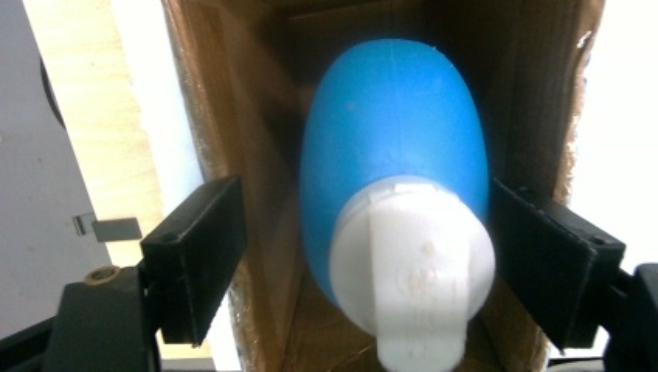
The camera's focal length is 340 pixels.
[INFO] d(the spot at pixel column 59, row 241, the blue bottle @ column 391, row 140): 1460 millimeters
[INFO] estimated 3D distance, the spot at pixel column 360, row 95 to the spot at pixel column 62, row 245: 1455 millimeters
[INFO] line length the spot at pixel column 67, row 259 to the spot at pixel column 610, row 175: 1491 millimeters
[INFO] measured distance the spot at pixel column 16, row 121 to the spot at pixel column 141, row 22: 1162 millimeters
